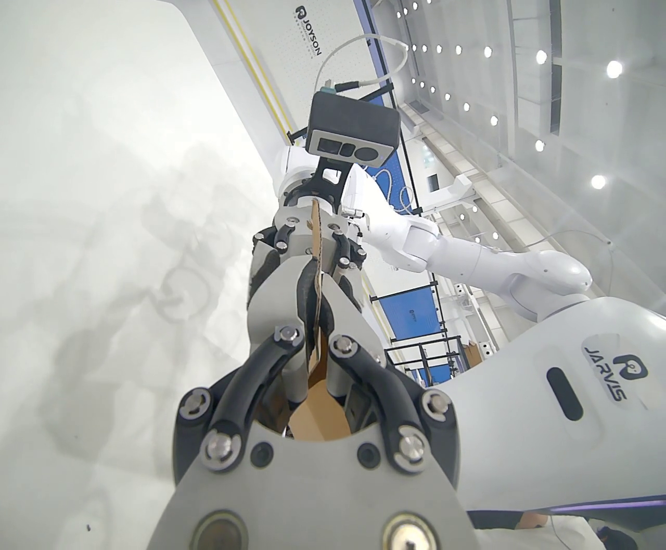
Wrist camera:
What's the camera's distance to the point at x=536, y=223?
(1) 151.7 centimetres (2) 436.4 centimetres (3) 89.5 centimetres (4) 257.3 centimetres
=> (2) 436.4 centimetres
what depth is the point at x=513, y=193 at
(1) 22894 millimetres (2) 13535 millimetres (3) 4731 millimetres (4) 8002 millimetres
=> (3) 4731 millimetres
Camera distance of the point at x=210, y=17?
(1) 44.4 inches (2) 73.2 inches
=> (2) 73.2 inches
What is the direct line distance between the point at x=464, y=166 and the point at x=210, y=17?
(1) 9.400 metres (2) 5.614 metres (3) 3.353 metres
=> (2) 5.614 metres
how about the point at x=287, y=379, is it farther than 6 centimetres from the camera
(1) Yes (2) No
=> (1) Yes
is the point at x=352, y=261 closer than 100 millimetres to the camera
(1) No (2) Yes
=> (1) No
